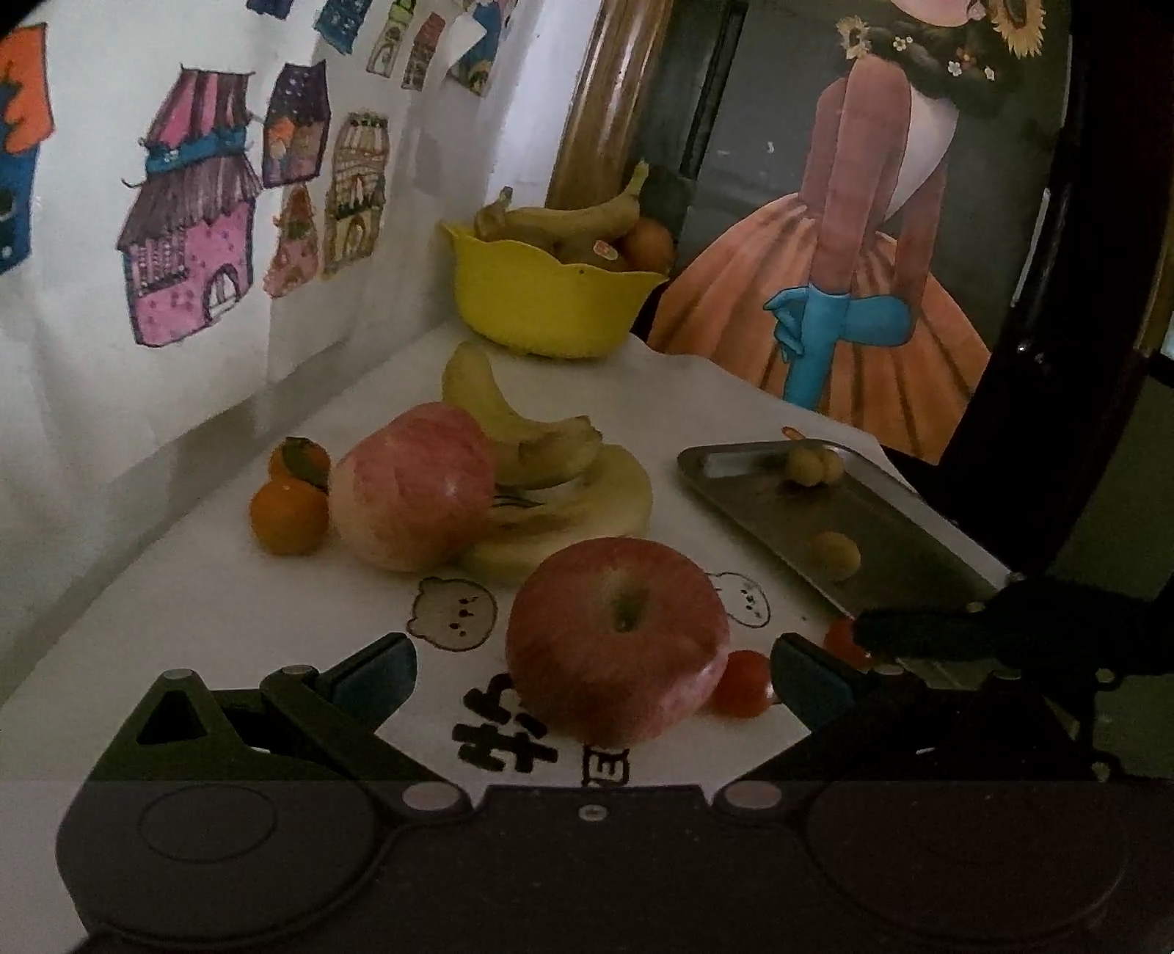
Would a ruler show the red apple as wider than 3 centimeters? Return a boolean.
True
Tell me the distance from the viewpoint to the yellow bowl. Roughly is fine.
43 centimeters
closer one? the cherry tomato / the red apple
The red apple
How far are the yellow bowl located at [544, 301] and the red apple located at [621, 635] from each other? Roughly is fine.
35 centimeters
